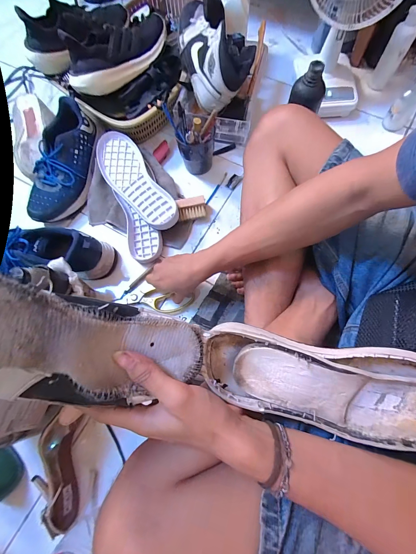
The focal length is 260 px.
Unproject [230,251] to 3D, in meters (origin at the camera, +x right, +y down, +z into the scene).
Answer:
(0.034, -0.038, 0.394)

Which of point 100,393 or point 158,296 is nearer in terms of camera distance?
point 100,393

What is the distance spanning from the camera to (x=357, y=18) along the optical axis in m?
0.534

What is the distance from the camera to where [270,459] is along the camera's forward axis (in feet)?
0.742

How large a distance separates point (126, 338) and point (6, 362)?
0.083m

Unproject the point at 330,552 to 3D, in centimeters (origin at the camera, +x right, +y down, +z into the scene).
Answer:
(12.0, 26.8, 25.6)

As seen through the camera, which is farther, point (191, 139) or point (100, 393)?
point (191, 139)

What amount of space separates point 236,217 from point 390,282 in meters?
0.337

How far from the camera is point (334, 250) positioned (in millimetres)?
401

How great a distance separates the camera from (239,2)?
592 mm

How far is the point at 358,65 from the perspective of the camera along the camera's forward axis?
726 millimetres

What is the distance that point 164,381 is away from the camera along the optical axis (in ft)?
0.712

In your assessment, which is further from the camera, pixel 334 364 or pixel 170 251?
pixel 170 251

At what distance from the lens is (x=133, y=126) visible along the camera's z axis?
60.0cm

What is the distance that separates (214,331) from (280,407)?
0.109 metres

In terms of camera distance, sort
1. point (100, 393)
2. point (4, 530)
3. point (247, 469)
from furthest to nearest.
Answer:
point (4, 530), point (247, 469), point (100, 393)

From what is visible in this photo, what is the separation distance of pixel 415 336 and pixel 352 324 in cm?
10.5

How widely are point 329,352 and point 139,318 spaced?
194mm

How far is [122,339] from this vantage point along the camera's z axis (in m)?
0.220

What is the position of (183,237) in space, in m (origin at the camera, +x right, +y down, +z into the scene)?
(-0.056, -0.092, 0.608)

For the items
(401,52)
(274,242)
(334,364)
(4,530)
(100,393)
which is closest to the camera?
(100,393)

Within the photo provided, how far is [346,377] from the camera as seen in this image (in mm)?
272

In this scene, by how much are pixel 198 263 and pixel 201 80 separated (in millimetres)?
401
